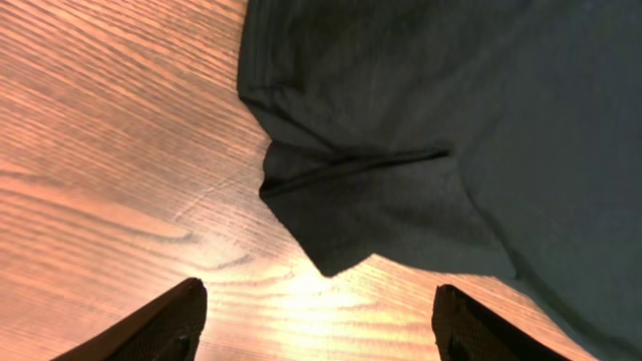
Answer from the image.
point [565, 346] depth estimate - 0.241 m.
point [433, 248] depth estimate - 0.200 m.
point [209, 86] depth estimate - 0.176 m.
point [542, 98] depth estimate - 0.182 m.
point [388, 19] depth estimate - 0.168 m.
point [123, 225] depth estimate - 0.201 m.
